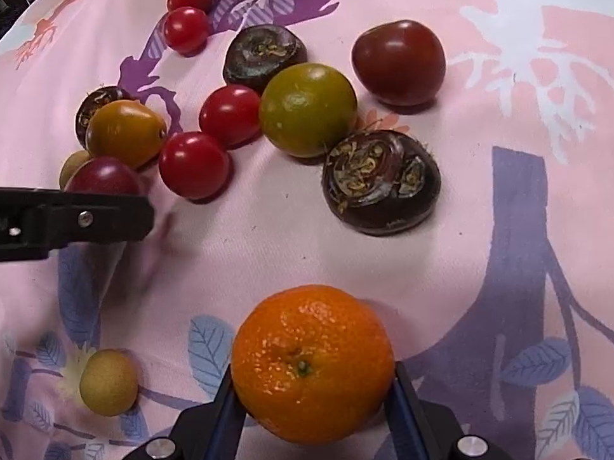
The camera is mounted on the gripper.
Please check if the orange mandarin's width goes beyond 3.1 inches. Answer: no
